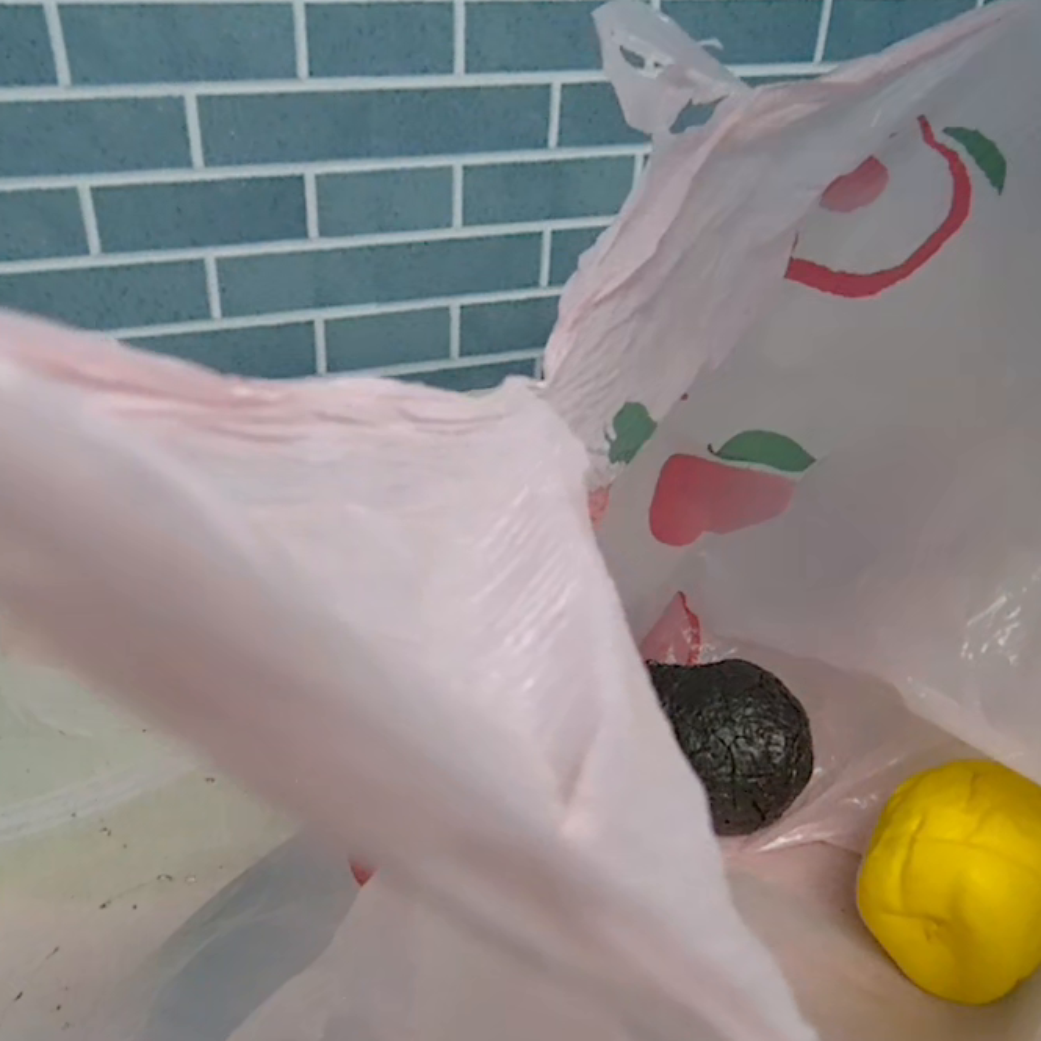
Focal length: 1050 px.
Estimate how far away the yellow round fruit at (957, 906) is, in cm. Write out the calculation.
Actual size ≈ 6.7 cm
Opposite edges: (917, 987), (1022, 777)
Size in the image = √((1022 - 917)² + (987 - 777)²) = 235 px
Distance from the camera = focal length × actual size / size in the image = 1050 × 6.7 / 235 = 29.9 cm
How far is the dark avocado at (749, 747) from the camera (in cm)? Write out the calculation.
Actual size ≈ 5.6 cm
Opposite edges: (714, 662), (779, 818)
Size in the image = √((779 - 714)² + (818 - 662)²) = 169 px
Distance from the camera = focal length × actual size / size in the image = 1050 × 5.6 / 169 = 34.8 cm
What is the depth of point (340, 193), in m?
0.64
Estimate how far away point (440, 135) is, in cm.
64.6
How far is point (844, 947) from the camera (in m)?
0.35
